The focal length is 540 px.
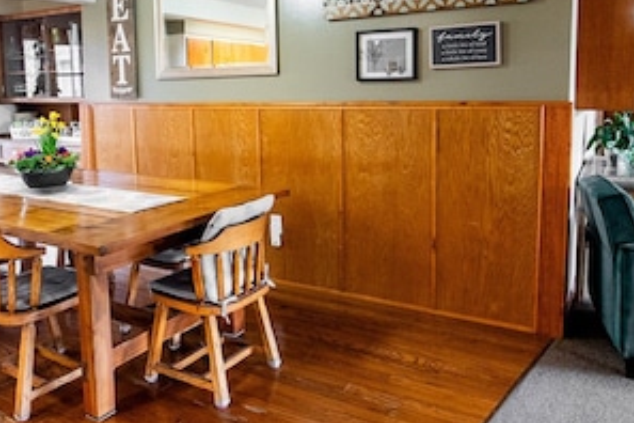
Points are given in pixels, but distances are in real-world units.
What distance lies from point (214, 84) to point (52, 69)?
208cm

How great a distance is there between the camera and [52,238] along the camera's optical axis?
219 centimetres

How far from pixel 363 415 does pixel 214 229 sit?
0.97 m

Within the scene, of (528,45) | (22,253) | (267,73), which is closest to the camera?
(22,253)

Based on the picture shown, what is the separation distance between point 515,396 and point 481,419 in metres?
0.25

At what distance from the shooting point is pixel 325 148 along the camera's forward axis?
3.47m

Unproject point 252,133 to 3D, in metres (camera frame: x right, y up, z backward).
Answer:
(-0.45, 0.58, -3.78)

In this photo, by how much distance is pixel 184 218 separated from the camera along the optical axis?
93.9 inches

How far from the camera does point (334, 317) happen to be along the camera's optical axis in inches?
131

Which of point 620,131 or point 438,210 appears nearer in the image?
point 438,210

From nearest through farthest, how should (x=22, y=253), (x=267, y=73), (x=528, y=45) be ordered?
1. (x=22, y=253)
2. (x=528, y=45)
3. (x=267, y=73)

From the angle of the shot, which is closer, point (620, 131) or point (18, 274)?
point (18, 274)

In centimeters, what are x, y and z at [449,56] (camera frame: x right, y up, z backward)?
(76, 90, -295)

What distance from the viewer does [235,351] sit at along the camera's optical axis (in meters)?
2.89

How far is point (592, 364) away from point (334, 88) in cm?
206

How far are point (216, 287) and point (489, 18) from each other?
1.98 meters

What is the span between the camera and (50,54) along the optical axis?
5.05 m

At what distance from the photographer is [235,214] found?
2262 millimetres

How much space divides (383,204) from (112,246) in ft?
5.69

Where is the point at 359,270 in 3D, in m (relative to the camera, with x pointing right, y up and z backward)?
(0.28, -0.33, -3.52)

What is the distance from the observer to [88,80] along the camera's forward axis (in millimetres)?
4716

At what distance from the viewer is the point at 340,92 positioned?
340 cm

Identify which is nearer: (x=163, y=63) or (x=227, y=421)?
(x=227, y=421)
